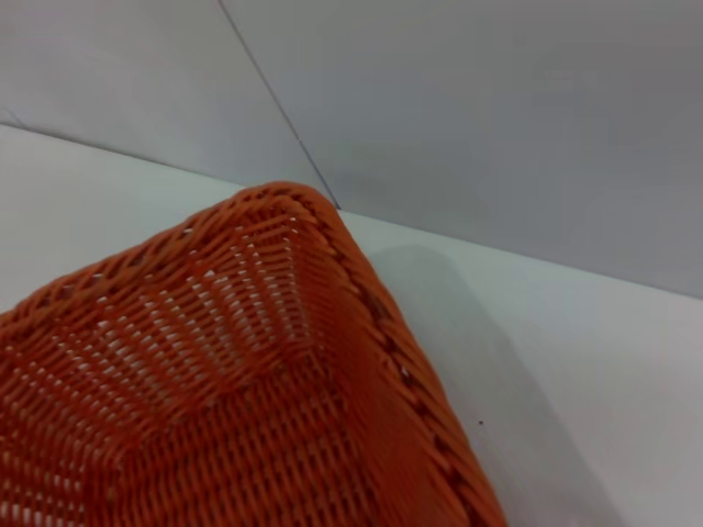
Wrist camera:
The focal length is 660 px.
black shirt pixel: Black shirt not found
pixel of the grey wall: (x=494, y=109)
